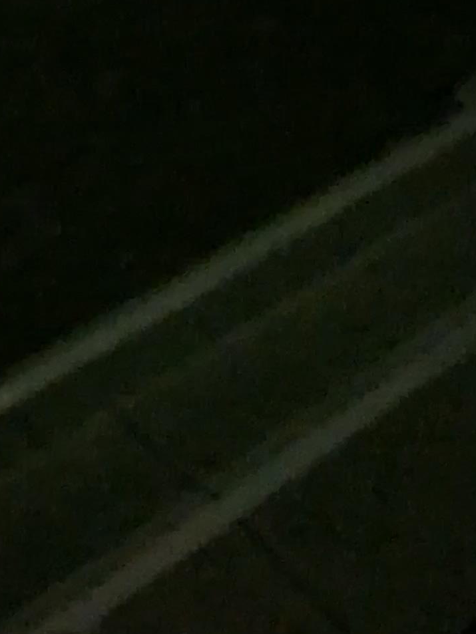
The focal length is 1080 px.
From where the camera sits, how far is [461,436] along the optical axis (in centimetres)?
163

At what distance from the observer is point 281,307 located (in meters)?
2.15

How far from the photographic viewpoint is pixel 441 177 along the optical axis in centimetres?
249

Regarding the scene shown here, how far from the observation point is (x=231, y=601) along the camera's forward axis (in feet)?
4.77

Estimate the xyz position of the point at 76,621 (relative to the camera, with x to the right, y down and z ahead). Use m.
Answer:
(-0.22, 0.41, 1.44)

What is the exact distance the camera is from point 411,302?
2.02 m

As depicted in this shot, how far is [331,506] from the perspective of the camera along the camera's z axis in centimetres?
155

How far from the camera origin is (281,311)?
2132 mm

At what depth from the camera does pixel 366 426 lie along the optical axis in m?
1.66

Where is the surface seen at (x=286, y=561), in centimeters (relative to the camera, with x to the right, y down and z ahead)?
(7, 34, 149)

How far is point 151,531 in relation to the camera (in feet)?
5.20
